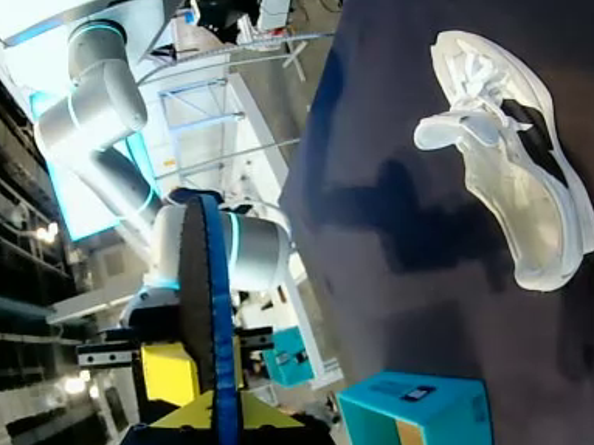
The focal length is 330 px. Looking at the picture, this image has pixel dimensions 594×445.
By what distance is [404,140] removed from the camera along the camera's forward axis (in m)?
0.51

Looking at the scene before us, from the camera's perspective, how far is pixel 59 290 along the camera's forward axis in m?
5.33

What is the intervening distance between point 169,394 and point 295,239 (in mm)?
1037

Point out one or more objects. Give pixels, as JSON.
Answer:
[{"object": "insole", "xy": [205, 290]}]

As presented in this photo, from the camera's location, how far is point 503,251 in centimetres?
37.3

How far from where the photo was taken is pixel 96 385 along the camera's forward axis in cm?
534.9

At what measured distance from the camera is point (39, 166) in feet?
16.33

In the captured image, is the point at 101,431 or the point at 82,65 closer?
the point at 82,65

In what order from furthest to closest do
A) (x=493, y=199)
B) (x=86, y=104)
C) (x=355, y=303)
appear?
(x=355, y=303) → (x=86, y=104) → (x=493, y=199)

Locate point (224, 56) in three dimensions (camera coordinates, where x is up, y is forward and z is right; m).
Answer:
(1.816, 3.169, -0.688)

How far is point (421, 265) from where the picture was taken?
1.816ft

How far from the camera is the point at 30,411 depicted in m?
3.26

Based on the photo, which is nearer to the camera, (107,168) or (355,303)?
(107,168)

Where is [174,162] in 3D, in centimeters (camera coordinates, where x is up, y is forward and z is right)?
(72.9, 356.8, -138.1)

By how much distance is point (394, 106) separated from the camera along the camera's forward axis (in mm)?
500

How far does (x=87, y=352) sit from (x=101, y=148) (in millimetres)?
388

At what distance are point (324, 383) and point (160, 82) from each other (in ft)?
10.30

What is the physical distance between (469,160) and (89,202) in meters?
2.04
